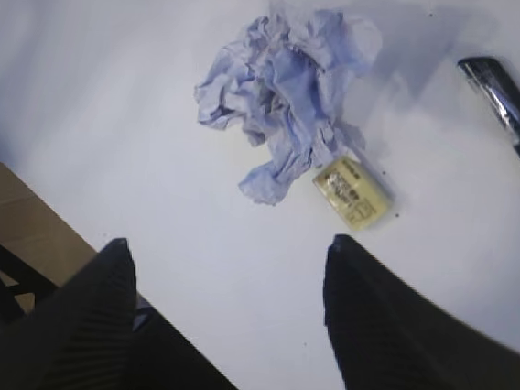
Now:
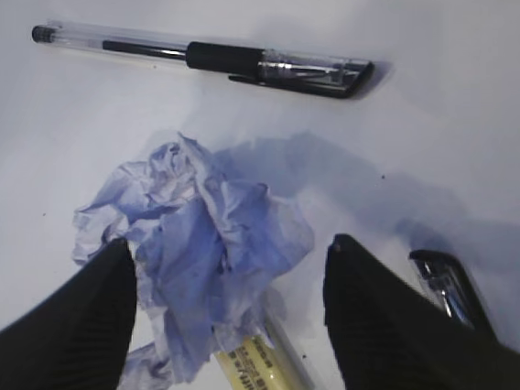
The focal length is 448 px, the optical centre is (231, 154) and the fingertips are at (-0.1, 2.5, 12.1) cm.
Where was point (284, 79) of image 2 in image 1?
out of view
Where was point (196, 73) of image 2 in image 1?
out of view
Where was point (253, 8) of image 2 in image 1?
out of view
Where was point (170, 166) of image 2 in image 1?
[264, 32]
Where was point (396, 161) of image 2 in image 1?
out of view
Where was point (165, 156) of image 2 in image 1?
[258, 27]
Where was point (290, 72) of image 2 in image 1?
out of view
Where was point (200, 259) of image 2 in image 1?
[300, 74]
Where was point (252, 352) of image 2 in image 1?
[342, 171]
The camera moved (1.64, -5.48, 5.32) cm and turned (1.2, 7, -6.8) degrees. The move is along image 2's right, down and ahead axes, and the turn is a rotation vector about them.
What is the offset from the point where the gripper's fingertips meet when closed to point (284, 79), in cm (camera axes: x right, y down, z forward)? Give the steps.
Same point in image 1: out of view, so can't triangulate
Depth by eye ≈ 15.8 cm
Right of the camera = (x - centre x) * depth / focal length = (284 - 231) * 15.8 / 448 = 1.9 cm
Down from the camera = (y - centre y) * depth / focal length = (79 - 154) * 15.8 / 448 = -2.6 cm
From the fingertips = (right, down, depth) - fingertips = (1.9, -2.6, 15.8) - (-0.1, 2.5, 12.1) = (2.0, -5.1, 3.7) cm
Would the fingertips close on that exact spot? no
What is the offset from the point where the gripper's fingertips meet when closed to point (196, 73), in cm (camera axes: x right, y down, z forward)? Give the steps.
Same point in image 1: out of view, so can't triangulate
Depth by eye ≈ 18.2 cm
Right of the camera = (x - centre x) * depth / focal length = (196 - 231) * 18.2 / 448 = -1.4 cm
Down from the camera = (y - centre y) * depth / focal length = (73 - 154) * 18.2 / 448 = -3.3 cm
From the fingertips = (right, down, depth) - fingertips = (-1.4, -3.3, 18.2) - (-0.1, 2.5, 12.1) = (-1.3, -5.8, 6.1) cm
Would the fingertips close on that exact spot? no
